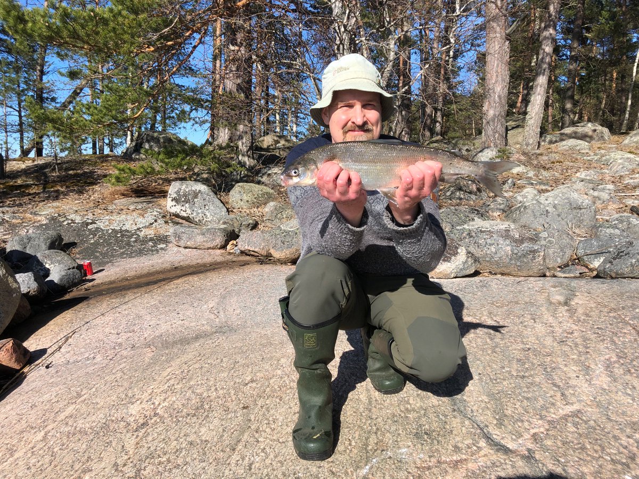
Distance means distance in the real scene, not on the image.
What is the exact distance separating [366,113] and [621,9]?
25.7m

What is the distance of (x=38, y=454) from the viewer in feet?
7.11

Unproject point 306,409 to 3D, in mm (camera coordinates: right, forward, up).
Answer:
(-68, 2016, -920)

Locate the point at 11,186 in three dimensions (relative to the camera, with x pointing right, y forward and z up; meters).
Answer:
(-8.41, 10.20, 1.45)

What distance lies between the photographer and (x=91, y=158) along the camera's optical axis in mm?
13859

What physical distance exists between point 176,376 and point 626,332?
328 cm

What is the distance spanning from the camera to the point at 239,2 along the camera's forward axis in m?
7.87

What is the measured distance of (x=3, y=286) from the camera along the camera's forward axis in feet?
12.7

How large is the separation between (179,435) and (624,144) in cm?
1471

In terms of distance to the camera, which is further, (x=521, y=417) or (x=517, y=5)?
(x=517, y=5)

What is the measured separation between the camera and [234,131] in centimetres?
1002

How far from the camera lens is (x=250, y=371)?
8.68 feet

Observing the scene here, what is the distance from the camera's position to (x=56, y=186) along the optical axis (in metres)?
10.2

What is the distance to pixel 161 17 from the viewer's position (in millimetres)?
7602

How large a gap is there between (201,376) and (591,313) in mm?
3098

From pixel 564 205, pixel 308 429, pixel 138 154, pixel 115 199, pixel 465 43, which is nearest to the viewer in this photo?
pixel 308 429

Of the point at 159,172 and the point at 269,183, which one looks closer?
the point at 159,172

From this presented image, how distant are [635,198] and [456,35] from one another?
4.43 meters

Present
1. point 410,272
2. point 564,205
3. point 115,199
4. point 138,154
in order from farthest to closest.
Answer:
point 138,154
point 115,199
point 564,205
point 410,272

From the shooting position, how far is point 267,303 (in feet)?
13.9

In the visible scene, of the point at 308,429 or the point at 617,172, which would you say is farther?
the point at 617,172

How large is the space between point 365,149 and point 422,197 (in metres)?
0.40

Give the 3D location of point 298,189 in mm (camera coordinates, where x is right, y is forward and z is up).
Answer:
(-147, 2674, 361)
